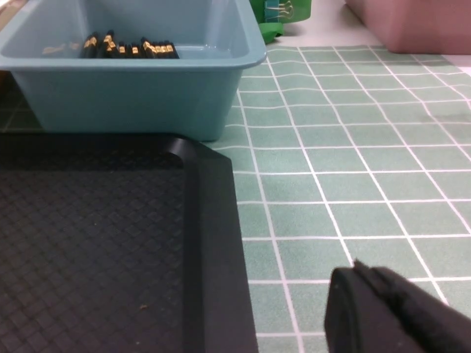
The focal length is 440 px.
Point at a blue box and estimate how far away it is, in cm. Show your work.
Position in the image: (120, 92)
Edges: (8, 70), (243, 70)
Apparent span = 243 − 8 = 235 px
Actual span ≈ 18.3 cm
Depth = focal length × actual span ÷ apparent span = 440 × 18.3 ÷ 235 = 34.3 cm
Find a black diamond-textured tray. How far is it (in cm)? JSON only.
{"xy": [22, 236], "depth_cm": 31.7}
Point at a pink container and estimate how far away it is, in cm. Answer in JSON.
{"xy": [420, 24], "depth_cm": 56.2}
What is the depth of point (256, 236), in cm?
32.8
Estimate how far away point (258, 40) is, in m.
0.378
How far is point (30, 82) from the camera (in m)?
0.358
